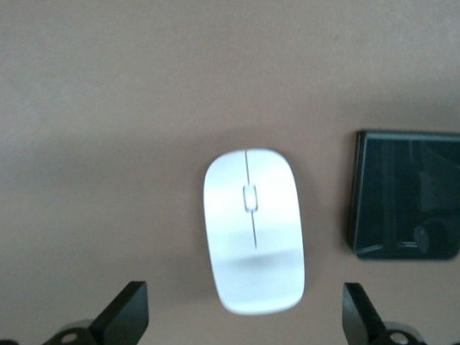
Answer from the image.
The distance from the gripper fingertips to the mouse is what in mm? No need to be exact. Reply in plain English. Approximately 50 millimeters.
